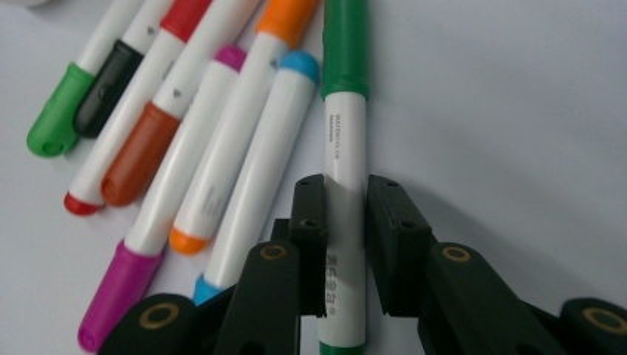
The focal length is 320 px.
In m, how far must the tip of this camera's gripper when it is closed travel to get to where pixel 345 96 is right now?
0.035

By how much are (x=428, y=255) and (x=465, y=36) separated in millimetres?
83

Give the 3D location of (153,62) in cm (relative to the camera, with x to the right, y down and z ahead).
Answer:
(-7.0, -5.0, 14.0)

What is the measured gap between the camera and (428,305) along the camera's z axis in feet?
0.225

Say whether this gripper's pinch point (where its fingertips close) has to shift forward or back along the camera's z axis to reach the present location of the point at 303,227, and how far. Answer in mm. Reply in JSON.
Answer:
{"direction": "back", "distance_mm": 40}

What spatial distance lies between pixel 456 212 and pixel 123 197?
0.134 meters

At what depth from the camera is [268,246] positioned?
7.1 cm

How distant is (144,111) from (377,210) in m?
0.111

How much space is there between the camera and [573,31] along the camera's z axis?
0.102 metres

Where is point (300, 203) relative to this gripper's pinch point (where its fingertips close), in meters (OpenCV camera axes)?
(-0.012, 0.000, -0.030)

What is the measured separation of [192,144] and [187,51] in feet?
0.133

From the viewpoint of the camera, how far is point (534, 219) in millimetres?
100

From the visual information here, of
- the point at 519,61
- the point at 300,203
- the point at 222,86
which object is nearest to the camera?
the point at 300,203

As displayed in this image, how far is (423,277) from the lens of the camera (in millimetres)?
71

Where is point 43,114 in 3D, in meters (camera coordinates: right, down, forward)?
(-0.128, -0.030, 0.151)

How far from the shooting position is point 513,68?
10.6 centimetres

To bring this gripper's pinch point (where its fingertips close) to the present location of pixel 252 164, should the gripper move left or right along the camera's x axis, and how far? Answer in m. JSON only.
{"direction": "left", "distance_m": 0.032}

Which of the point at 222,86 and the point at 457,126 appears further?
the point at 222,86

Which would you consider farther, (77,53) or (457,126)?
(77,53)

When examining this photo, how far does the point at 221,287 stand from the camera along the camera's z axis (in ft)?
0.376

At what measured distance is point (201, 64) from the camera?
13.5 cm

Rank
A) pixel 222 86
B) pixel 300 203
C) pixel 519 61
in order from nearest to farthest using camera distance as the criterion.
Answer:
pixel 300 203 → pixel 519 61 → pixel 222 86

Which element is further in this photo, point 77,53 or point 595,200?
point 77,53

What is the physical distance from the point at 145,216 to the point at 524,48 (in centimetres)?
15.2

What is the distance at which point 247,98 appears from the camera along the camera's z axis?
4.93 inches

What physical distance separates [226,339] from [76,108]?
0.505ft

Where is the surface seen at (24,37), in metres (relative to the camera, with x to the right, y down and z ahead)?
(-0.163, -0.079, 0.180)
